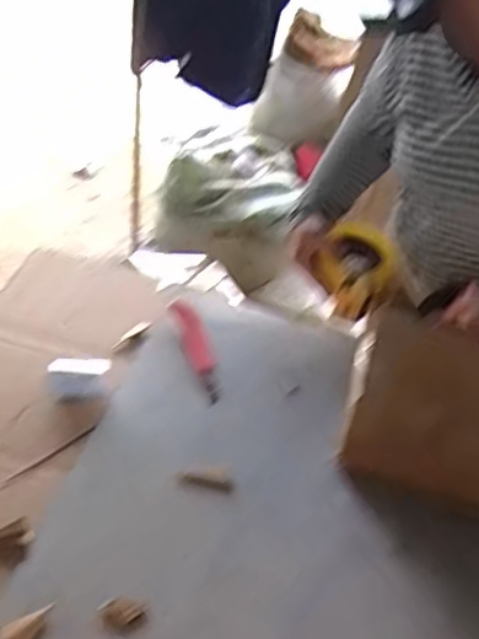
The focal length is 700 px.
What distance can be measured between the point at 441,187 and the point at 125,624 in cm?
69.7

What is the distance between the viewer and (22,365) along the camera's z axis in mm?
976

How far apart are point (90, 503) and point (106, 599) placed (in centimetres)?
12.5

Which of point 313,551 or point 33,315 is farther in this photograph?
point 33,315

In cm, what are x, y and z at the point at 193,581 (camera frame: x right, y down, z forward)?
(-5.3, 30.2, 79.2)

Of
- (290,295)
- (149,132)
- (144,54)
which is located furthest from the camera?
(149,132)

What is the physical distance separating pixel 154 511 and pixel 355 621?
0.263 meters

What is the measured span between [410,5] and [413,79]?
24.9 centimetres

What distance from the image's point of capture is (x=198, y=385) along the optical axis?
0.992 meters

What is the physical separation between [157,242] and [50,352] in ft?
4.239

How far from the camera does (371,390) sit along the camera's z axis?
3.025ft

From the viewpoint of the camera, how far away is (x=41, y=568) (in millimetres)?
768

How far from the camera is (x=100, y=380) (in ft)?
3.150

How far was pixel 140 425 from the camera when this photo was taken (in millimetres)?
926

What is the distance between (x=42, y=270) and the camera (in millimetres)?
1096

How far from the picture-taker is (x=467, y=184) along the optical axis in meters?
0.969

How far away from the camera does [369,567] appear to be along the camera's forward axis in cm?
83.4

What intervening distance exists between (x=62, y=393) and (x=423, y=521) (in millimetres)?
505

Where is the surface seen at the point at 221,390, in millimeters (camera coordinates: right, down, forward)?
(-26, 101, 994)

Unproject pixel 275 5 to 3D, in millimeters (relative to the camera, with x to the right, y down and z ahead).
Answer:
(81, -712, 1630)

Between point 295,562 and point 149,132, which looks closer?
point 295,562

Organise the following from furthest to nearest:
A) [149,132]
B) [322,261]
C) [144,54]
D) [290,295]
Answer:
[149,132] > [290,295] > [144,54] > [322,261]

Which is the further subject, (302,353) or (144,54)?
(144,54)
